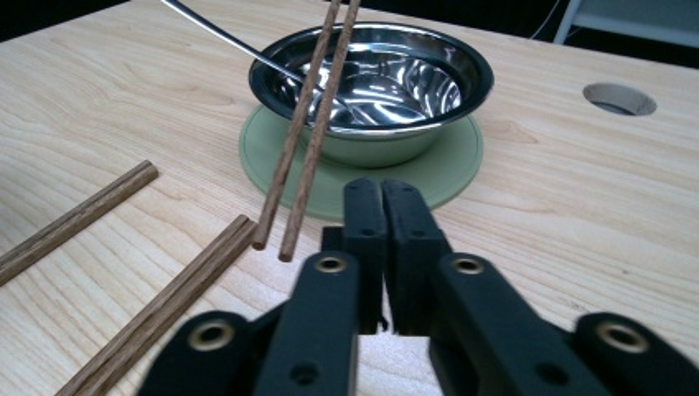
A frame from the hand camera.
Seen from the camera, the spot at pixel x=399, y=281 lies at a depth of 8 cm.
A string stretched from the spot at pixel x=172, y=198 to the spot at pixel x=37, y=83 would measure 22 cm.
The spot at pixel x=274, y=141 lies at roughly 23 cm from the camera.
